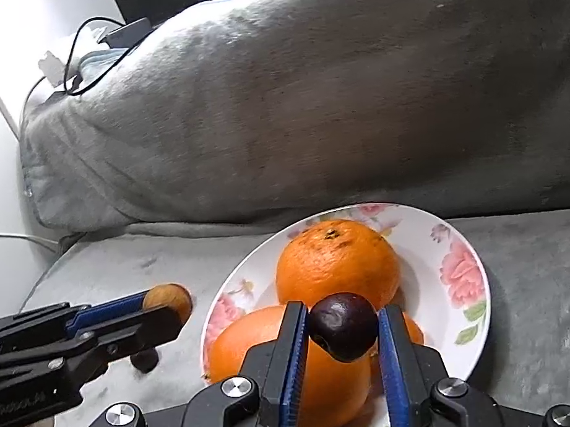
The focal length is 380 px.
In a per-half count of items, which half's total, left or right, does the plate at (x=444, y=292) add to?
right
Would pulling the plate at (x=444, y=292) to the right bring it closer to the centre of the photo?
no
